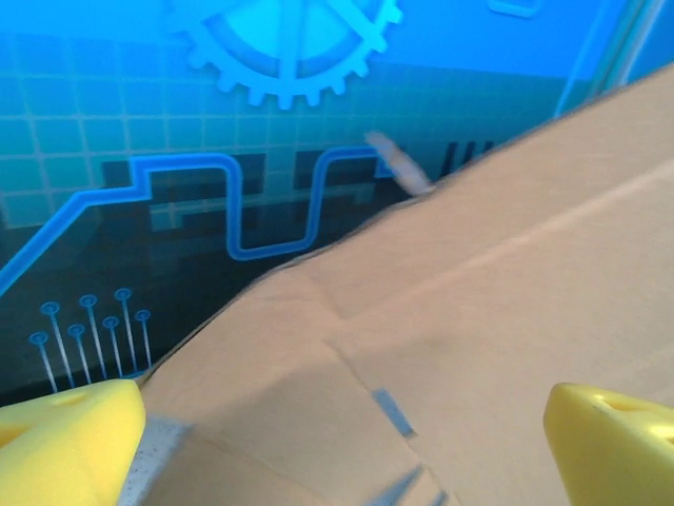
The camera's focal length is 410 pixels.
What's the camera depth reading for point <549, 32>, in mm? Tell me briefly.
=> Somewhere near 621 millimetres.
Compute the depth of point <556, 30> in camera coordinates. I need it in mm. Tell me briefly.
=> 626 millimetres or so.
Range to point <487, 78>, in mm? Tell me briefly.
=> Close to 608 millimetres.
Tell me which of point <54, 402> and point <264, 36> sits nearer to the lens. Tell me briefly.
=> Pretty sure it's point <54, 402>.
